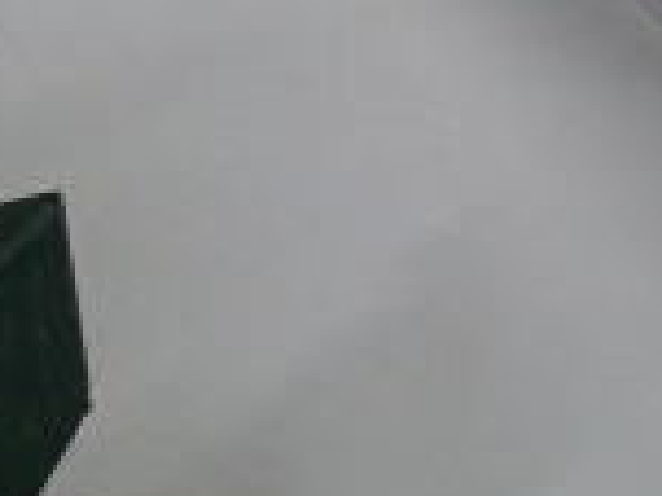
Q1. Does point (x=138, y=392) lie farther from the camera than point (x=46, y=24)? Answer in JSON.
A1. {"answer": false}

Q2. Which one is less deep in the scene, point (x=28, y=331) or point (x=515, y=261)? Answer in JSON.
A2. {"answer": "point (x=28, y=331)"}

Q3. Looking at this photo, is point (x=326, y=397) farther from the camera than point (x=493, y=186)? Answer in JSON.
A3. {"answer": false}

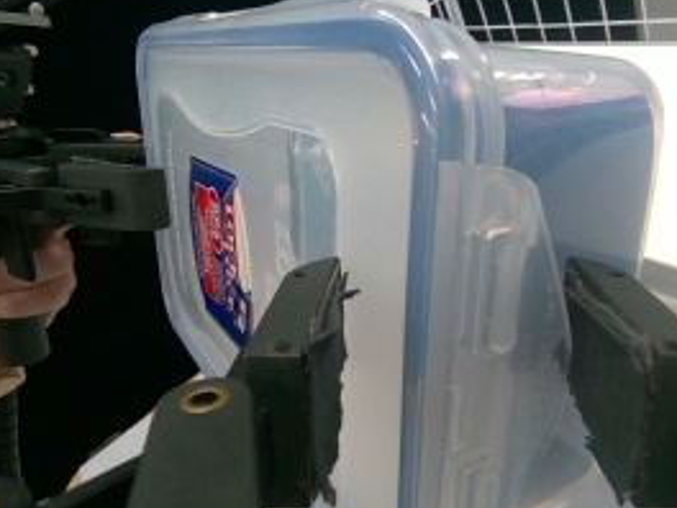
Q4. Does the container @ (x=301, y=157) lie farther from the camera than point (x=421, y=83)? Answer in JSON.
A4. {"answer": true}

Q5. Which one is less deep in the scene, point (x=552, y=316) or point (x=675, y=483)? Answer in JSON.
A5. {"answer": "point (x=675, y=483)"}

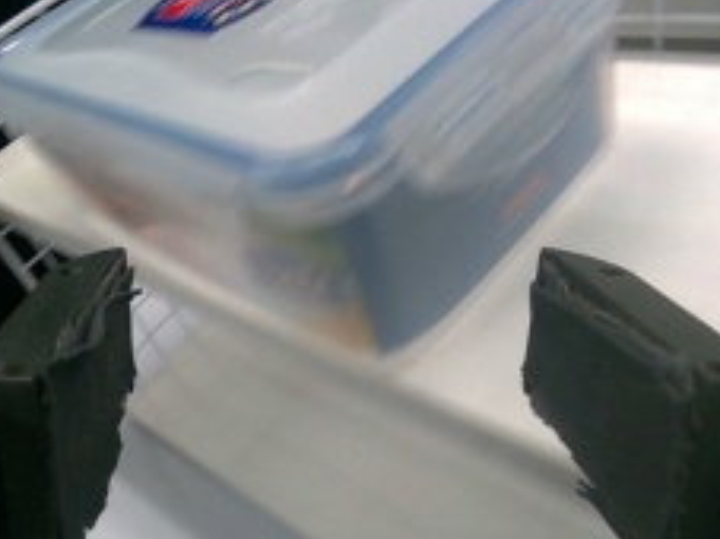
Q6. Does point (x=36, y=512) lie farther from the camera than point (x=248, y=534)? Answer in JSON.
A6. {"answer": false}

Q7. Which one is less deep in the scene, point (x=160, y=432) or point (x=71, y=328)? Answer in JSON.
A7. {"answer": "point (x=71, y=328)"}

